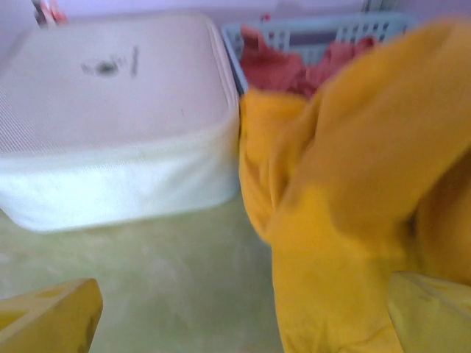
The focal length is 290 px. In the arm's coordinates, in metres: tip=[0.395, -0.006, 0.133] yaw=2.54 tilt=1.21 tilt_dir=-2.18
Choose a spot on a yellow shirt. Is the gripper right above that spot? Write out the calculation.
Yellow shirt: at (353, 206)
Where the gripper would land: below the picture
Error right in the picture: about 0.043 m
Error up in the picture: about 0.031 m
Picture right, in the arm's axes = (cos(yaw), sin(yaw)) = (cos(2.54), sin(2.54)) = (-0.824, 0.566)
Picture up, in the arm's axes = (-sin(yaw), cos(yaw)) = (-0.566, -0.824)
Move = error right * picture right + error up * picture up = 0.043 * (-0.824, 0.566) + 0.031 * (-0.566, -0.824) = (-0.053, -0.001) m
New position = tip + move = (0.395, -0.006) + (-0.053, -0.001) = (0.342, -0.007) m
Length of the move = sqrt((-0.053)^2 + (-0.001)^2) = 0.053 m
Lined up (within 0.02 m)? 0.053 >= 0.02, so no
